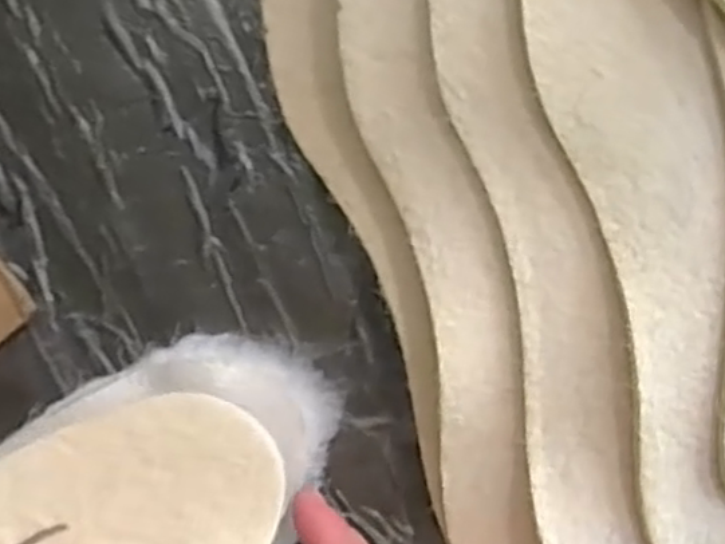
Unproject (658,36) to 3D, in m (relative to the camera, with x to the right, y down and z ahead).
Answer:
(0.102, -0.082, 0.280)

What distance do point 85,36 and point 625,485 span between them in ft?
0.84

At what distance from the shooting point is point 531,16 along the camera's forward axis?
0.28m

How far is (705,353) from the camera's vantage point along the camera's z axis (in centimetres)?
28.7

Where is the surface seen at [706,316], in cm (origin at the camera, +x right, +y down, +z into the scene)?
(12.1, 1.7, 28.6)

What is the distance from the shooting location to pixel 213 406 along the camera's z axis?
0.30 meters

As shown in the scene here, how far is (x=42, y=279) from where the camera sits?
1.156ft

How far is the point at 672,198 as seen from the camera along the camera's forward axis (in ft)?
0.94

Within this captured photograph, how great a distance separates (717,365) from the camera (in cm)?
28.6

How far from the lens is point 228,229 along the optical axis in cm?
34.4

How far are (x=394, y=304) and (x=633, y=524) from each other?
0.383 feet

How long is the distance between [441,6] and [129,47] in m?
0.12

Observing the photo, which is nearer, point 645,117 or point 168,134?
point 645,117

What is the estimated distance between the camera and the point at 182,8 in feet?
1.12

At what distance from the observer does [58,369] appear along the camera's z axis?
0.35 m

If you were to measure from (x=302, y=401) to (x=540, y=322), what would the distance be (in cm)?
9.2

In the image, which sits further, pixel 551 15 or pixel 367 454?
pixel 367 454

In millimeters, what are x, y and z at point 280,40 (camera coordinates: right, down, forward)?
(-27, -85, 330)

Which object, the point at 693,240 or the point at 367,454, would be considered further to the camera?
the point at 367,454

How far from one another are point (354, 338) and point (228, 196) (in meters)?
0.07

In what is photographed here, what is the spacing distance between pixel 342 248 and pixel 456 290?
2.12 inches
